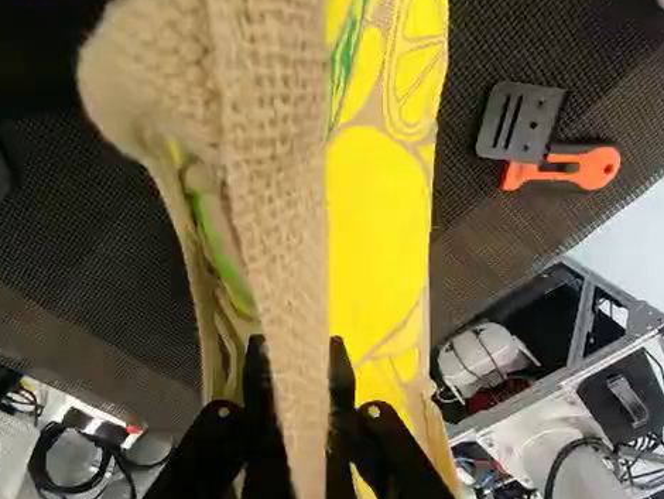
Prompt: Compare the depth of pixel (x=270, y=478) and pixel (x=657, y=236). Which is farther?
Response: pixel (x=657, y=236)

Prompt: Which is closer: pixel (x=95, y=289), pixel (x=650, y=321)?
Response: pixel (x=95, y=289)

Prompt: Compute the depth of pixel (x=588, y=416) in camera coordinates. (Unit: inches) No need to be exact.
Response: 25

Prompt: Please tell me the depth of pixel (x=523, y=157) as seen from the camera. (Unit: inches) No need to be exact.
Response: 12

